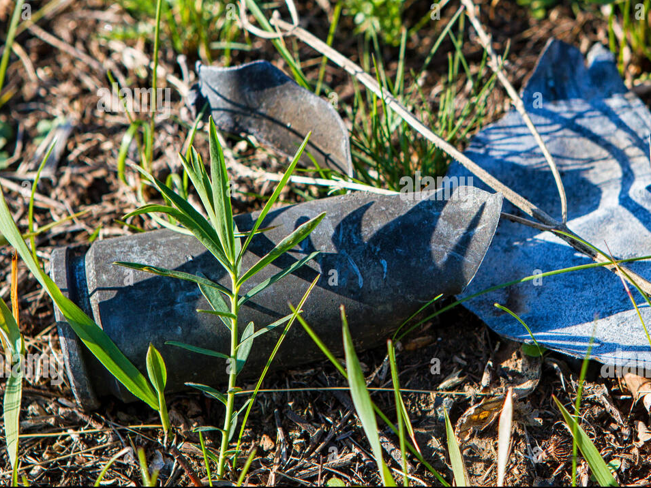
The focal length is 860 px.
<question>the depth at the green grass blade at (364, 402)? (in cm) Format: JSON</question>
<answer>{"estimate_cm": 17.8}</answer>
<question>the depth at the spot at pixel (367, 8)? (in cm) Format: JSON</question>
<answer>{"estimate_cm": 29.5}</answer>
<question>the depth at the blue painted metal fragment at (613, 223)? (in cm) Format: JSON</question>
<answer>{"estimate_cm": 25.2}</answer>
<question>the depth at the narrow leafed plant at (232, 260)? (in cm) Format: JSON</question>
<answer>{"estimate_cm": 20.1}</answer>
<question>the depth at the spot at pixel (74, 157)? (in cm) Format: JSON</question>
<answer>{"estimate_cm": 29.4}</answer>
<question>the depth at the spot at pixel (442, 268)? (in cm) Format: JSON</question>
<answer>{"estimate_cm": 22.3}</answer>
